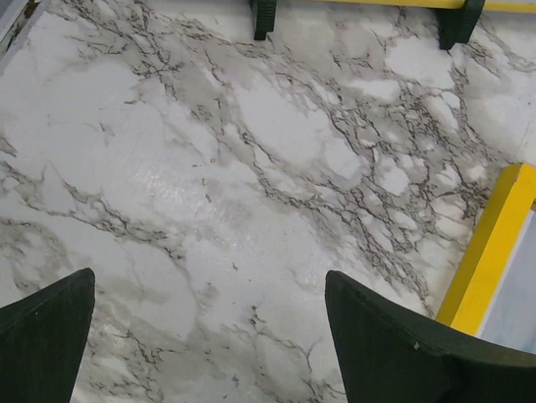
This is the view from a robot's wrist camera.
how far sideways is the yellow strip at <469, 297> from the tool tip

183 millimeters to the right

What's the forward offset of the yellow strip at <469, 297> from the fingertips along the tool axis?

59 millimeters

